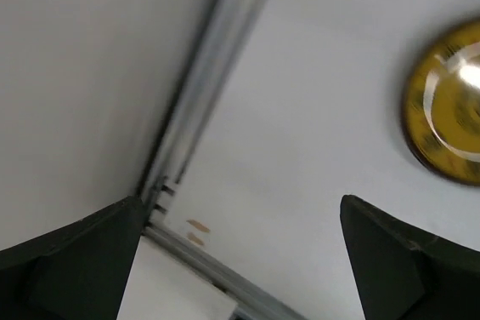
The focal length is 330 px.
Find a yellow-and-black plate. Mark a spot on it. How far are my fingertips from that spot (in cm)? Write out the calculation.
Where the fingertips would meet: at (239, 202), depth ≈ 14.9 cm
Yellow-and-black plate: at (462, 97), depth ≈ 29.4 cm
Forward = object depth − fingertip depth = 29.4 − 14.9 = 14.5 cm
Right of the fingertips ≈ 19.4 cm
Down from the fingertips ≈ -7.7 cm
Total distance = √(forward² + right² + down²) = √(14.5² + 19.4² + (-7.7)²) = 25.4 cm
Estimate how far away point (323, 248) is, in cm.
36.5
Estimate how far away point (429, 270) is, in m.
0.073
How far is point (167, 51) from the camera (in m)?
0.387
